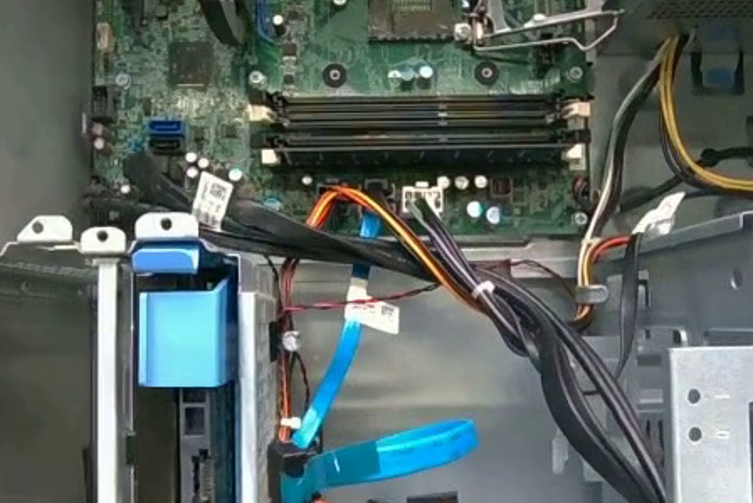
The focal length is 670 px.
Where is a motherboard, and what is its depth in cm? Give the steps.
Pixel: (288, 51)
Edge pixels: (96, 58), (587, 58)
Size in the image = 587 - 96 = 491 px
Real size ≈ 24.2 cm
Depth = focal length * real size / size in the image = 670 * 24.2 / 491 = 33.0 cm
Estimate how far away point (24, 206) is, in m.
0.26
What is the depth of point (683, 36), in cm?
31.5
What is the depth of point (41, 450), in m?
0.27
